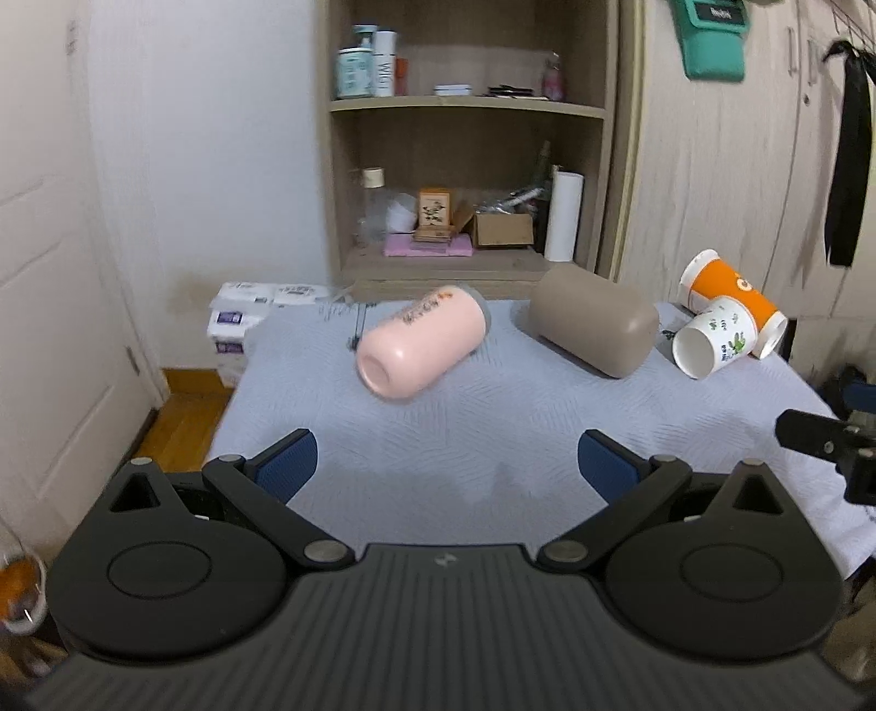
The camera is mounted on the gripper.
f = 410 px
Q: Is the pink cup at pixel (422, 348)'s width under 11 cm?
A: Yes.
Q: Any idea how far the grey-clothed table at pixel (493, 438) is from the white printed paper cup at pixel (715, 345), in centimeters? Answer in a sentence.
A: The straight-line distance between the grey-clothed table at pixel (493, 438) and the white printed paper cup at pixel (715, 345) is 22.2 cm.
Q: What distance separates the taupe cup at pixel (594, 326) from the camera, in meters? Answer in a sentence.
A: The z-distance from the camera to the taupe cup at pixel (594, 326) is 0.324 m.
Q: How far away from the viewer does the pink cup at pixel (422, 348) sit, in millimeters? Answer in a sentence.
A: In camera coordinates, the pink cup at pixel (422, 348) has a depth of 297 mm.
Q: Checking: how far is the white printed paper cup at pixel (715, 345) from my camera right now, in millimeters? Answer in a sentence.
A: From the viewpoint of this photo, the white printed paper cup at pixel (715, 345) is 311 mm away.
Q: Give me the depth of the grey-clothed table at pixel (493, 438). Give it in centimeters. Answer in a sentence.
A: The grey-clothed table at pixel (493, 438) appears at a camera distance of 28.3 cm.
